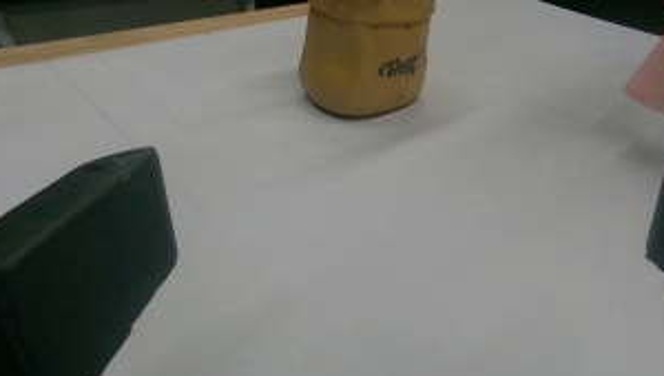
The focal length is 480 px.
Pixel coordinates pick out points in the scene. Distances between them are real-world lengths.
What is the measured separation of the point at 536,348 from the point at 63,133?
10.40 inches

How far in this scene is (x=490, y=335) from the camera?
0.170 m

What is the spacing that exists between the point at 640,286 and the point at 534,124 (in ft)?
0.483

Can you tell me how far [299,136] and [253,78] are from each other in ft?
0.295

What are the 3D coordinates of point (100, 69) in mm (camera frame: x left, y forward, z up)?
(160, 357, 83)

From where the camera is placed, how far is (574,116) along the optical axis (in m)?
0.322

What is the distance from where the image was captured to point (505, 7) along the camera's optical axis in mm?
552

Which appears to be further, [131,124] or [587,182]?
[131,124]

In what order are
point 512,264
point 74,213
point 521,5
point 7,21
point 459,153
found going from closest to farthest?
point 74,213 → point 512,264 → point 459,153 → point 521,5 → point 7,21

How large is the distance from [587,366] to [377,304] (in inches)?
3.08

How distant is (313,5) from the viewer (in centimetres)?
28.9

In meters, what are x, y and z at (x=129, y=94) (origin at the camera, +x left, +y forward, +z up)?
(0.128, 0.325, 0.060)

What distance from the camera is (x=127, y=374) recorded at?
157 mm

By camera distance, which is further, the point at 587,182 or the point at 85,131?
the point at 85,131

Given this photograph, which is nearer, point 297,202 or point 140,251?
point 140,251

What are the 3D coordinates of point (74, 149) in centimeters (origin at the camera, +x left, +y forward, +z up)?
(13.3, 26.8, 2.0)

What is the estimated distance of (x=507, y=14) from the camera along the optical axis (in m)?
0.529

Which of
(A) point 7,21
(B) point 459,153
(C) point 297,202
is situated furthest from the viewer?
(A) point 7,21

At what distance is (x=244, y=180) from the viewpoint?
9.79 inches

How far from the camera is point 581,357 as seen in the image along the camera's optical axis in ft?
0.529

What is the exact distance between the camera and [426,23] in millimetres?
296

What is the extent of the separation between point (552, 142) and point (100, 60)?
12.66 inches

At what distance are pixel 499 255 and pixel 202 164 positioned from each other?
0.156 meters
